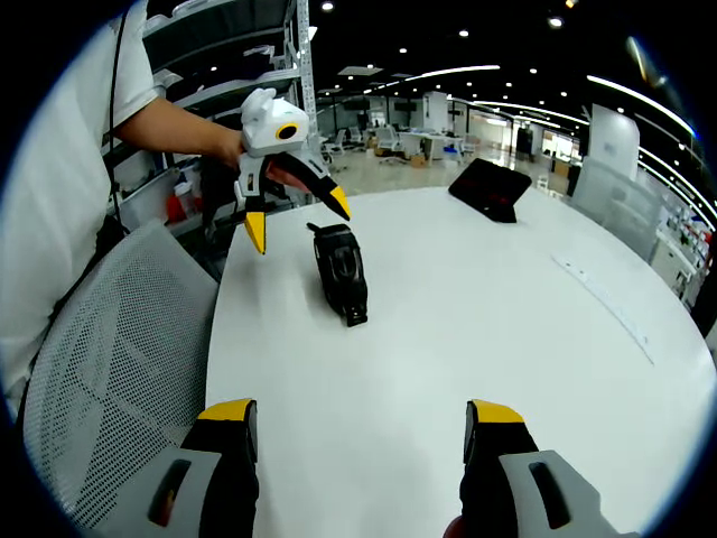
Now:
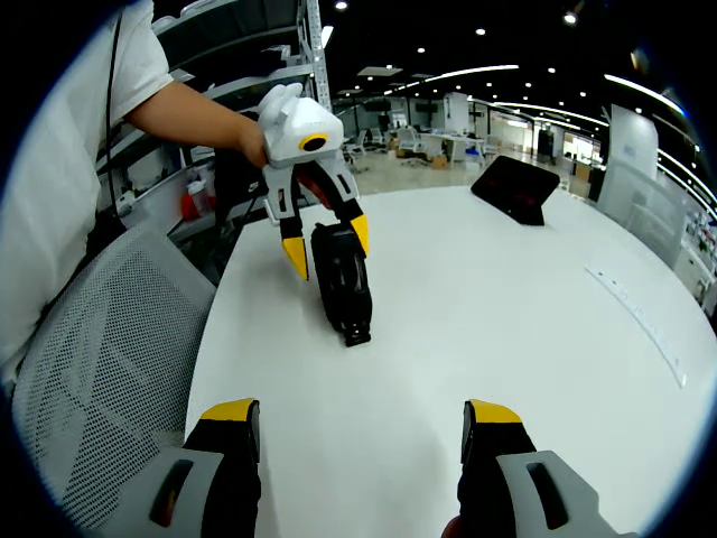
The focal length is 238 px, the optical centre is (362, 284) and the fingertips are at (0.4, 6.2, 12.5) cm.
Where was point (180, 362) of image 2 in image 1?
[192, 356]
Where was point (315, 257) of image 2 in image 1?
[317, 253]
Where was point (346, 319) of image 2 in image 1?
[349, 304]
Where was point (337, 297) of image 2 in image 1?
[338, 286]
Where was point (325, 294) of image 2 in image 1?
[326, 284]
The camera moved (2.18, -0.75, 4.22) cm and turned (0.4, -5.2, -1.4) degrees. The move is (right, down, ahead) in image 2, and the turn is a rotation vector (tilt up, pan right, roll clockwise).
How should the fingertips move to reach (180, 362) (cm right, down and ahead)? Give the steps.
Match in image 1: (192, 356)
Lens distortion: too large to triangulate
Depth ~ 21.5 cm
Right of the camera ~ -22.1 cm
Down from the camera ~ 9.5 cm
Offset = (right, down, depth) - fingertips = (-22.1, 9.5, 21.5) - (0.4, 6.2, 12.5) = (-22.5, 3.3, 9.0) cm
Would the fingertips close on that exact spot? no
